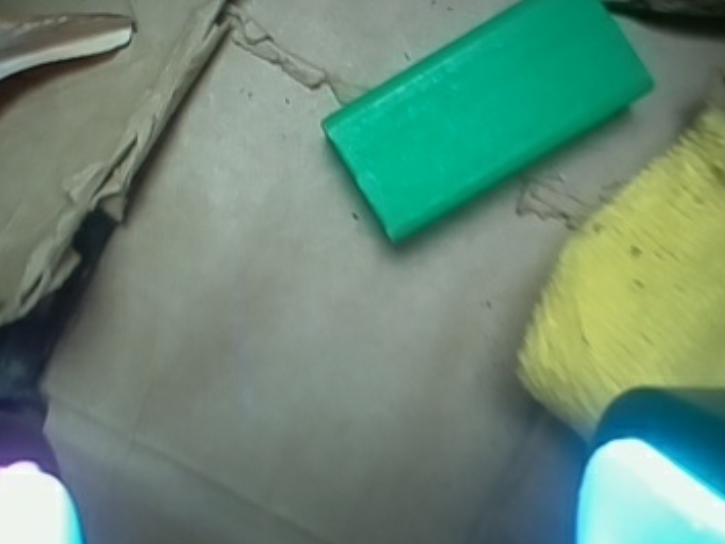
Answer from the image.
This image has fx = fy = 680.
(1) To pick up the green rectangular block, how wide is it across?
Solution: Around 28 mm.
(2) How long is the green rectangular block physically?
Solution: Around 60 mm.
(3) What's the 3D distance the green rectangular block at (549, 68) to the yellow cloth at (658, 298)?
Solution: Around 48 mm.
